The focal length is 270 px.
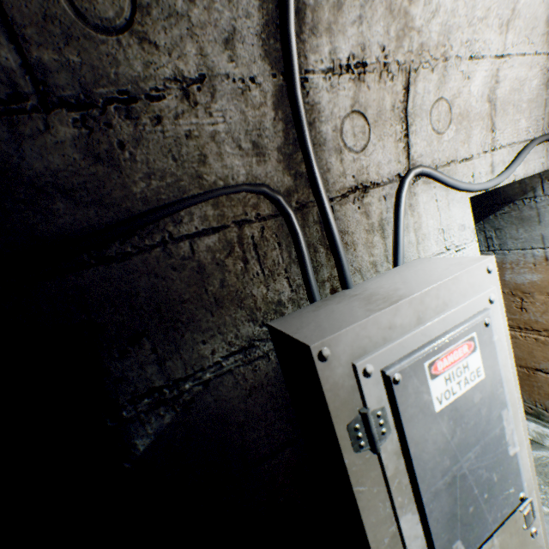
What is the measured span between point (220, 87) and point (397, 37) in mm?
560

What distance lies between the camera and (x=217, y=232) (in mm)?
721

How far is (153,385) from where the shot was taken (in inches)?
27.0

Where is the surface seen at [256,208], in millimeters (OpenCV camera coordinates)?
(-48, -180, 753)

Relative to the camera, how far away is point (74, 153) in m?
0.56

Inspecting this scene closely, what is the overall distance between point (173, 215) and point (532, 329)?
262 centimetres

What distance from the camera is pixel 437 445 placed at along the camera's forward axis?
0.62 meters

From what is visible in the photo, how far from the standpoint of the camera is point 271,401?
0.81 m

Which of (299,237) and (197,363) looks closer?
(197,363)

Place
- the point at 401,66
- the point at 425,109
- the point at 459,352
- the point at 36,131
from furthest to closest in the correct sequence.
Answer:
the point at 425,109, the point at 401,66, the point at 459,352, the point at 36,131

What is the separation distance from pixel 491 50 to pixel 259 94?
3.02ft

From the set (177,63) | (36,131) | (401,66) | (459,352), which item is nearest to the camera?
(36,131)

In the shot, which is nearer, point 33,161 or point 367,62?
point 33,161

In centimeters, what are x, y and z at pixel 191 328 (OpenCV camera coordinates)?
(-22, 14, 72)

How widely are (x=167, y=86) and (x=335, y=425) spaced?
79cm

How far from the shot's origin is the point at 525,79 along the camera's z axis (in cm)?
111

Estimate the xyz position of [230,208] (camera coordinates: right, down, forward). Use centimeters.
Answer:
(-12, -17, 72)

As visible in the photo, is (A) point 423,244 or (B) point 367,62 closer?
(B) point 367,62

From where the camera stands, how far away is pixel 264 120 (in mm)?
709

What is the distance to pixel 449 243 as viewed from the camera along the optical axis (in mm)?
1072

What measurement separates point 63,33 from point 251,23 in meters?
0.37

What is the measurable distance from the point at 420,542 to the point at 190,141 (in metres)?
1.08

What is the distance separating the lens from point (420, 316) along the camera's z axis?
633mm
